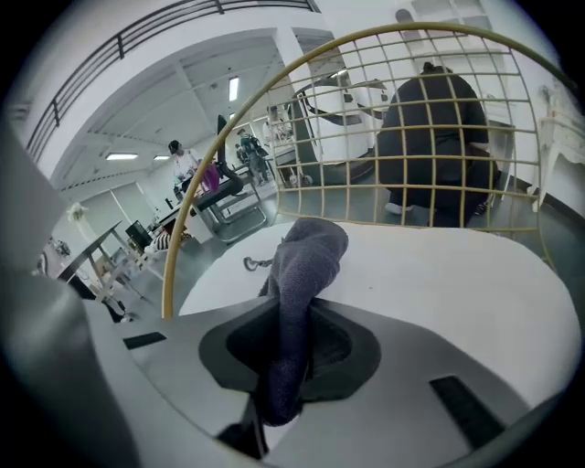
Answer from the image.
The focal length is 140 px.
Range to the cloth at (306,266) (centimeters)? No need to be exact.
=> Depth: 9 cm.
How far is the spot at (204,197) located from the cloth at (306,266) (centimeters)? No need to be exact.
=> I get 122 cm.
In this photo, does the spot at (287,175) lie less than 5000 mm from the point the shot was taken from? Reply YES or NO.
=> YES
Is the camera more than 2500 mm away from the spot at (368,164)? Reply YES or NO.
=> NO
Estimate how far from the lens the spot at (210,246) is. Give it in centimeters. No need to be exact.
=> Approximately 134 cm.
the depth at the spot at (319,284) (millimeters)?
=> It's roughly 91 mm from the lens.
